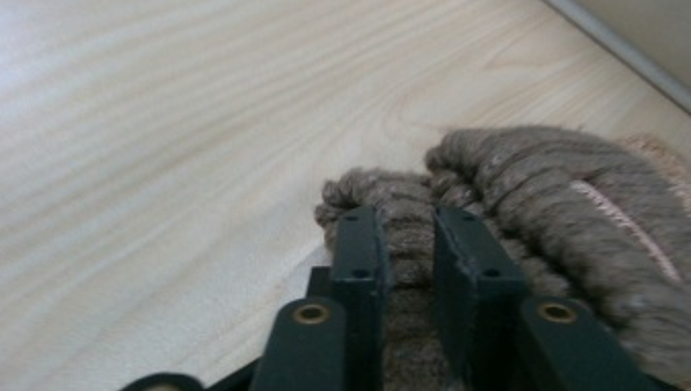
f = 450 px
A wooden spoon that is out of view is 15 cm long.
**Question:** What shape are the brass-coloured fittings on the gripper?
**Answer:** They are round, like small rings.

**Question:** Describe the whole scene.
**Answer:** A dark gripper reaches in from the bottom of the view, with its two fingers at a thick, ribbed, grey-brown knitted item. The item lies on a pale surface with a wood grain pattern. The picture is slightly blurry.

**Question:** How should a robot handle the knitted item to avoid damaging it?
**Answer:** Grip gently, without snagging the yarn.

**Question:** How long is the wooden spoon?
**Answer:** The wooden spoon is 15 cm long.

**Question:** Range to the surface at (298, 58)?
**Answer:** Approximately 8.4 in

